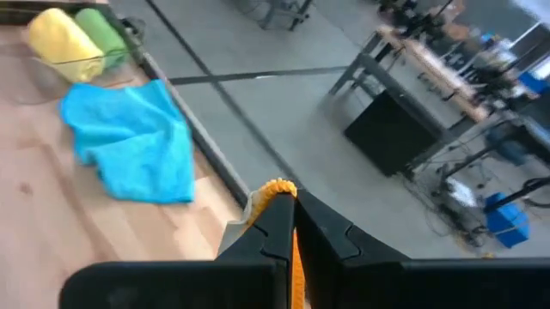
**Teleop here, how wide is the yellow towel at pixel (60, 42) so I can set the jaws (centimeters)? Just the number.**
9

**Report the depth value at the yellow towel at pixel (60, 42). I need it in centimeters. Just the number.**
50

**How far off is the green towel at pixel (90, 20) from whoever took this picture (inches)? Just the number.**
22

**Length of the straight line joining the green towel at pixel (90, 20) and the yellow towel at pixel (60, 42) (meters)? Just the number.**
0.09

